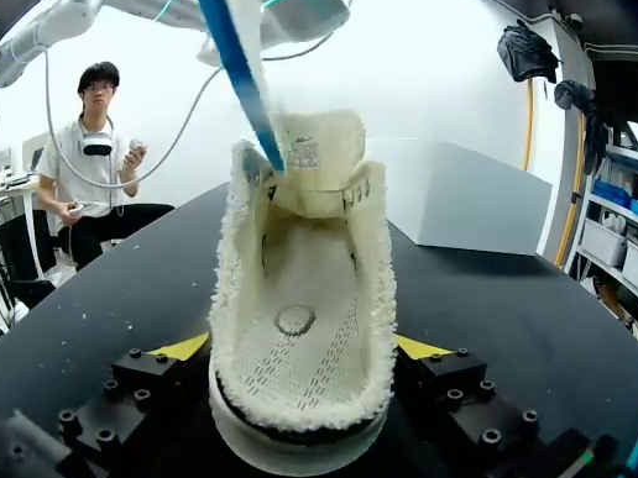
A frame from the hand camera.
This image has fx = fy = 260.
Which is nearer in depth, the shoe at (x=299, y=324) or the surface at (x=214, y=150)?
A. the surface at (x=214, y=150)
B. the shoe at (x=299, y=324)
B. the shoe at (x=299, y=324)
The surface at (x=428, y=198) closer than 0.2 m to the lens?
A. No
B. Yes
A. No
How far from the surface at (x=423, y=113) is the shoe at (x=299, y=324)?
A. 1.447 m
B. 0.882 m
A. 1.447 m
How far off is the surface at (x=423, y=113) from whoever took this picture?
A. 2.419 m
B. 1.232 m
C. 0.627 m
D. 0.319 m
B. 1.232 m
distance from camera to the surface at (x=233, y=158)?
A. 0.120 m
B. 0.424 m
C. 0.226 m
A. 0.120 m
